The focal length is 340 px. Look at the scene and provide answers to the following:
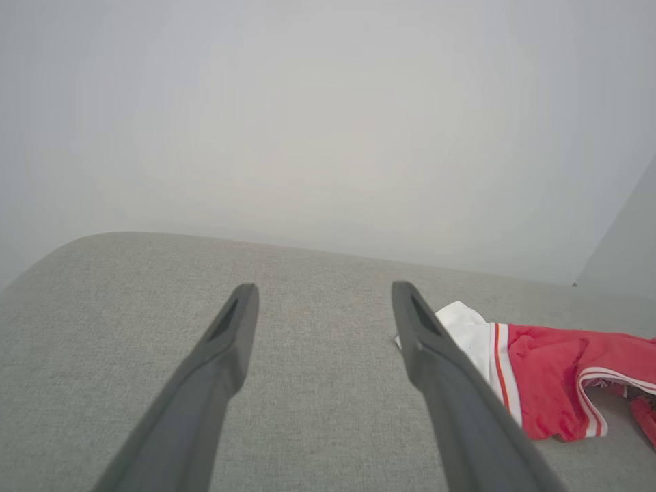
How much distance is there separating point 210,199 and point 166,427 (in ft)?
1.846

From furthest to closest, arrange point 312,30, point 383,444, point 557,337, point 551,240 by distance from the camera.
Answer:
point 551,240
point 312,30
point 557,337
point 383,444

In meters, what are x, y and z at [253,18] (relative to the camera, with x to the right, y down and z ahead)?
(-0.103, -0.313, 0.446)

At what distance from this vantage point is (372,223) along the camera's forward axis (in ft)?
2.083

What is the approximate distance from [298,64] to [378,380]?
1.440 feet

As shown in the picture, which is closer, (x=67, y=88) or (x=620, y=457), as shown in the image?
(x=620, y=457)

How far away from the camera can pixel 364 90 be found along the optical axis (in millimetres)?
512

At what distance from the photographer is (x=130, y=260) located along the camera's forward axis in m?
0.372

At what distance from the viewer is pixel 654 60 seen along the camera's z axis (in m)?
0.544

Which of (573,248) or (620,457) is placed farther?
(573,248)

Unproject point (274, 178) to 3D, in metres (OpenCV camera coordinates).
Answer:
(-0.092, -0.117, 0.571)

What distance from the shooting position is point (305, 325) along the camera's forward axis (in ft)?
1.026

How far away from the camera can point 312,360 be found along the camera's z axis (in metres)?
0.281

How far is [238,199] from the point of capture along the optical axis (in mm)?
585

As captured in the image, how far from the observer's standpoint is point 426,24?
0.479m

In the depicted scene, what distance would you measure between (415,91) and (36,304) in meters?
0.549

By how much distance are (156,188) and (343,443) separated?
0.509m

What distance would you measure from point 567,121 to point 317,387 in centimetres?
63.5

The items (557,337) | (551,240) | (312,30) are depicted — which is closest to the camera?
(557,337)

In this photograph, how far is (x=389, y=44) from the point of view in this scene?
485mm

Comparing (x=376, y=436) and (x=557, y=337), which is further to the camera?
(x=557, y=337)

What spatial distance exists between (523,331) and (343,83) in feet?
1.357

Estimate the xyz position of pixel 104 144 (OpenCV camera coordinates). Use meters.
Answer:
(-0.356, -0.162, 0.521)
